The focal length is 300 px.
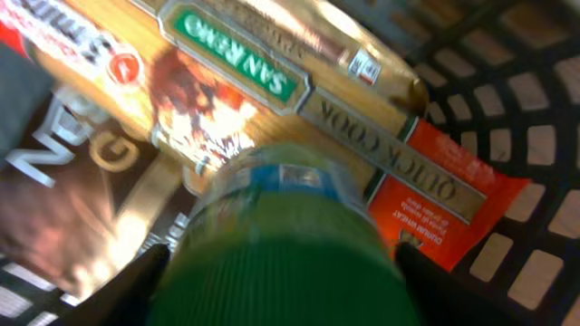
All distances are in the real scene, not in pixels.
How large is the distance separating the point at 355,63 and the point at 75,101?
152 mm

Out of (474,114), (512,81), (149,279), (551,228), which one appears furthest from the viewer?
(474,114)

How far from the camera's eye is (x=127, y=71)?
14.5cm

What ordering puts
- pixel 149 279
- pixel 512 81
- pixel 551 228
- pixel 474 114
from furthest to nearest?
pixel 474 114
pixel 512 81
pixel 551 228
pixel 149 279

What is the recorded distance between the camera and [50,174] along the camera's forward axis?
0.16m

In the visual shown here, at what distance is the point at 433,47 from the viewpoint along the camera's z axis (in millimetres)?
165

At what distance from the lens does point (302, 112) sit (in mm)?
146

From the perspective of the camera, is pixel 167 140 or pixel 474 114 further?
pixel 474 114

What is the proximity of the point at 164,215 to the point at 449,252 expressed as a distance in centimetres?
15.3

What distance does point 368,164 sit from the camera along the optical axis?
0.489 feet

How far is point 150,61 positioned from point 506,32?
169mm

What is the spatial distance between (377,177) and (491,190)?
61mm

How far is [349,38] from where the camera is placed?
149 mm

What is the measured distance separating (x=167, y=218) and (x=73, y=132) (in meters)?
0.07

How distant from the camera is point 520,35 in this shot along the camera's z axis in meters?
0.13

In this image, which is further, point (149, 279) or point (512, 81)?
point (512, 81)

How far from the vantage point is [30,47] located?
0.14 metres

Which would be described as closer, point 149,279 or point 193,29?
point 149,279

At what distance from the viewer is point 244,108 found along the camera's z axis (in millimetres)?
146

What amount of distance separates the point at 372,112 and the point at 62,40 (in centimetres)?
15.7

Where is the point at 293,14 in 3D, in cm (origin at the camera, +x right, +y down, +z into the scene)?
(0.3, -7.4, 14.7)

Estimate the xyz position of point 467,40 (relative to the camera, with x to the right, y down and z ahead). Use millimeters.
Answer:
(92, -63, 150)

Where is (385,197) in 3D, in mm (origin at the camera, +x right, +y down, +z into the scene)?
(50, 18, 150)
